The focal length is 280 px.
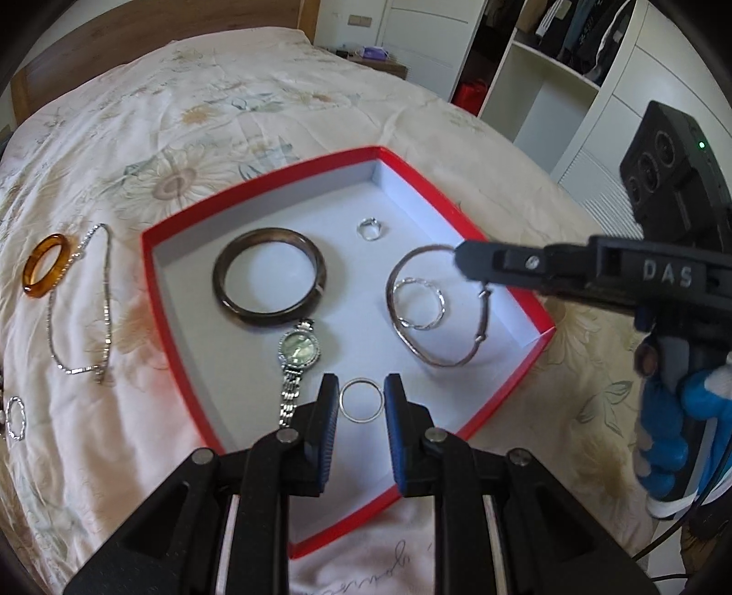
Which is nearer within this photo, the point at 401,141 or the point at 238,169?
the point at 238,169

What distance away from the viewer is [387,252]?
208 millimetres

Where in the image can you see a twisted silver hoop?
[419, 305]

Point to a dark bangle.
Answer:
[270,284]

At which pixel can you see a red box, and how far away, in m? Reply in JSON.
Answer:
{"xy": [165, 293], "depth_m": 0.149}

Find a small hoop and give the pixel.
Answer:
(16, 419)

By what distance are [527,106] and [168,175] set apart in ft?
6.119

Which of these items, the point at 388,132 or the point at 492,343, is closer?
the point at 492,343

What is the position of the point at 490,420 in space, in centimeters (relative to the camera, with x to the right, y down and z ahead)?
(8.2, 7.2, 15.6)

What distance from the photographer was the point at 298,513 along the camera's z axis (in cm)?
11.6

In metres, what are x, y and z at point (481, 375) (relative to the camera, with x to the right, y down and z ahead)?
(0.080, 0.045, 0.174)

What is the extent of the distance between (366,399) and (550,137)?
1864 mm

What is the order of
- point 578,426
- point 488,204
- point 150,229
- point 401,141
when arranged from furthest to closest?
point 401,141 > point 488,204 > point 578,426 > point 150,229

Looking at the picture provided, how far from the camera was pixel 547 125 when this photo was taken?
1.138 m

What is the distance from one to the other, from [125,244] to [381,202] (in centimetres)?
22.3

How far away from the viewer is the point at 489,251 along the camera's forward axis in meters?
0.117

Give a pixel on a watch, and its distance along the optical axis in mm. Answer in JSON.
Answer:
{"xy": [298, 357], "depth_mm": 158}

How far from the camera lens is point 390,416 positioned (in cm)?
9.1

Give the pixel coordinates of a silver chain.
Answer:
(83, 311)

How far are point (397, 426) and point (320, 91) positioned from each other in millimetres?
533

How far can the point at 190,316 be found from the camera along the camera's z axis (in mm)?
158

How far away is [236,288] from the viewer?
17.2 centimetres

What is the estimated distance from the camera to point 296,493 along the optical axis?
0.220ft
